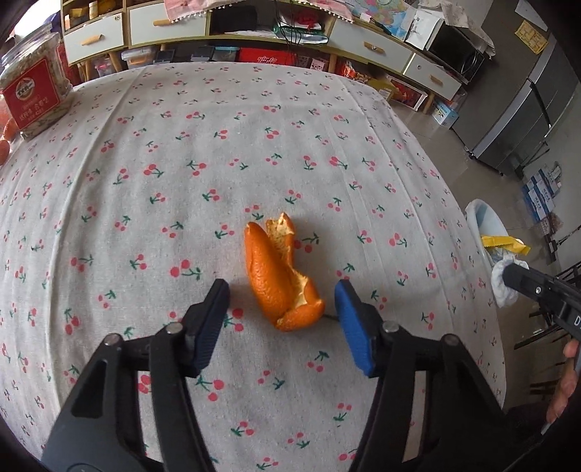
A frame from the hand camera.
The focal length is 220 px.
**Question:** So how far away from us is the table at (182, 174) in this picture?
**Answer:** 15.3 cm.

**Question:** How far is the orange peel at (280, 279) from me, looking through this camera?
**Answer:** That's 11.5 cm.

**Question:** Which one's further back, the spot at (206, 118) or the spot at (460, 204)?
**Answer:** It would be the spot at (460, 204).

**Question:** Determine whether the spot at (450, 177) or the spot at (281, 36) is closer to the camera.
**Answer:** I'd say the spot at (281, 36).

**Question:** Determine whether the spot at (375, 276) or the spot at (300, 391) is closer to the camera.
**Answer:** The spot at (300, 391), it seems.

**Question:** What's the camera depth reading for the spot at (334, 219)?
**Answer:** Somewhere near 16.1 cm.

